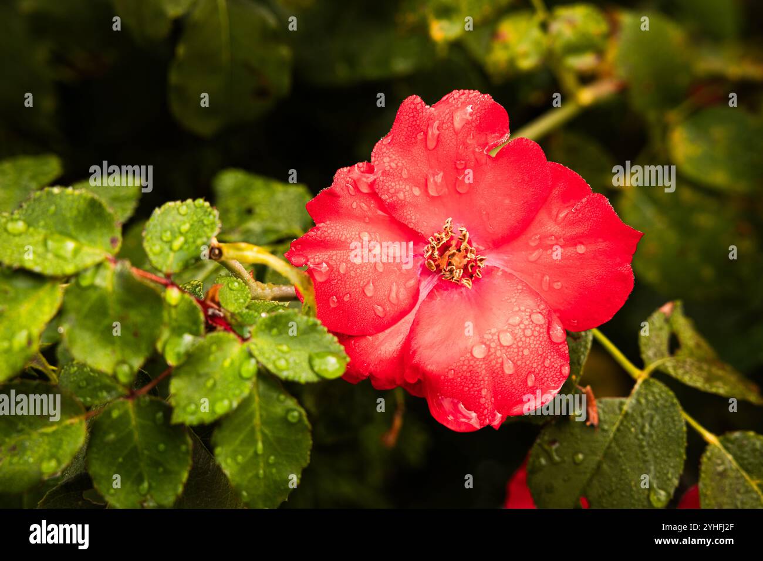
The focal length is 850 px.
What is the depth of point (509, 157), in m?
0.167
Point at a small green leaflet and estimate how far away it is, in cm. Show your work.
Position in the image: (613, 454)
Opposite edges: (530, 487), (684, 425)
Size in pixels = √((684 − 530)² + (487 − 425)²) = 166 px
True size ≈ 3.7 cm
Depth = focal length × true size ÷ size in pixels = 850 × 3.7 ÷ 166 = 18.9 cm
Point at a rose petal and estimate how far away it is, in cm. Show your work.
Position in the image: (460, 169)
Opposite edges: (379, 141), (544, 199)
Size in pixels = √((544 − 379)² + (199 − 141)²) = 175 px
True size ≈ 3.4 cm
Depth = focal length × true size ÷ size in pixels = 850 × 3.4 ÷ 175 = 16.5 cm
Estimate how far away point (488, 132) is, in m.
0.167
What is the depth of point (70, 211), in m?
0.154
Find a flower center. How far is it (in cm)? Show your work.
Position in the image: (453, 256)
Opposite edges: (435, 233), (473, 280)
Size in pixels = √((473 − 435)² + (280 − 233)²) = 60 px
True size ≈ 1.3 cm
Depth = focal length × true size ÷ size in pixels = 850 × 1.3 ÷ 60 = 18.4 cm
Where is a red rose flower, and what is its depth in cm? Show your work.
Position in the image: (463, 262)
Opposite edges: (350, 167), (567, 350)
Size in pixels = √((567 − 350)² + (350 − 167)²) = 284 px
True size ≈ 5.5 cm
Depth = focal length × true size ÷ size in pixels = 850 × 5.5 ÷ 284 = 16.5 cm
